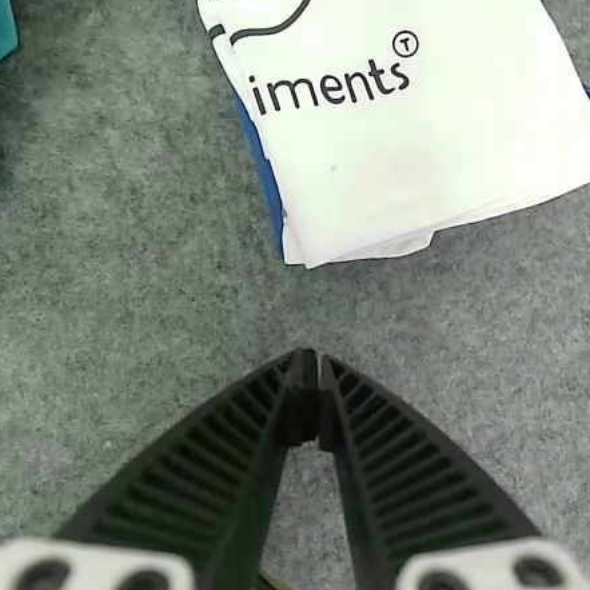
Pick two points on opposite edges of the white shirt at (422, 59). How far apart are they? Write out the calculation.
True span ≈ 14.4 cm
Edge pixels: (243, 118), (550, 17)
Span in the image = sqrt((550 - 243)^2 + (118 - 17)^2) = 323 px
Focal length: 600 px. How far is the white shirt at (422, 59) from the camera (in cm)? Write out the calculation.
Depth = focal length * true span / span in the image = 600 * 14.4 / 323 = 26.7 cm
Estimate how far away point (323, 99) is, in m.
0.255
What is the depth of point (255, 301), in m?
0.275
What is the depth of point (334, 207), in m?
0.245
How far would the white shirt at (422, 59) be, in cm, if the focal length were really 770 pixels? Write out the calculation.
Depth = focal length * true span / span in the image = 770 * 14.4 / 323 = 34.3 cm
